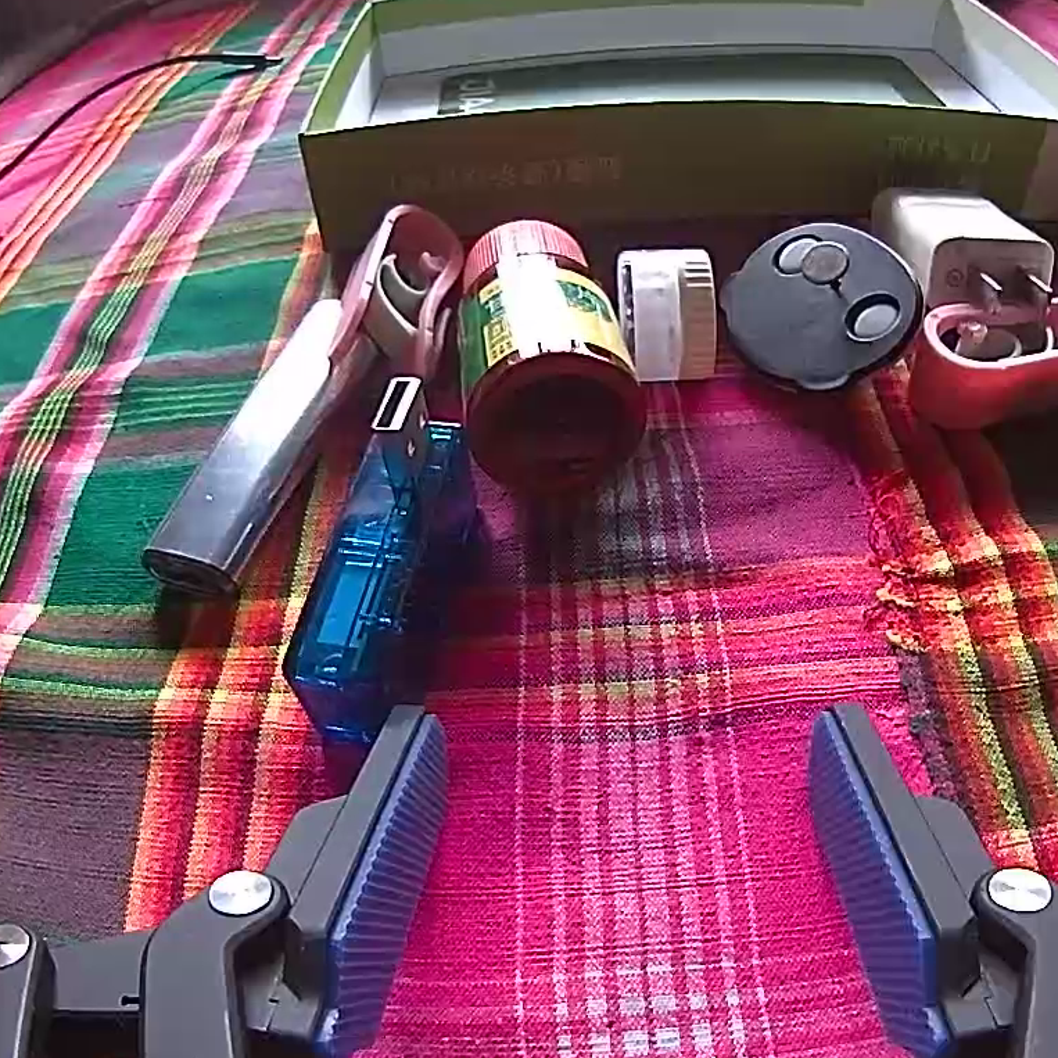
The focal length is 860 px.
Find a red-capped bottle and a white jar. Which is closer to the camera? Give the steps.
Red-capped bottle: pixel (549, 357), depth ~ 13.9 cm
White jar: pixel (667, 315), depth ~ 16.4 cm
Depths: 13.9 < 16.4
Closer to the camera: red-capped bottle
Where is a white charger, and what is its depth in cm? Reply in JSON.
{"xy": [965, 253], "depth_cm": 17.5}
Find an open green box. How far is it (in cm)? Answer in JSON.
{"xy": [709, 149], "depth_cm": 20.6}
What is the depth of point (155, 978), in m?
0.060
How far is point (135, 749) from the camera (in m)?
0.124
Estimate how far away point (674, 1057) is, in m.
0.096
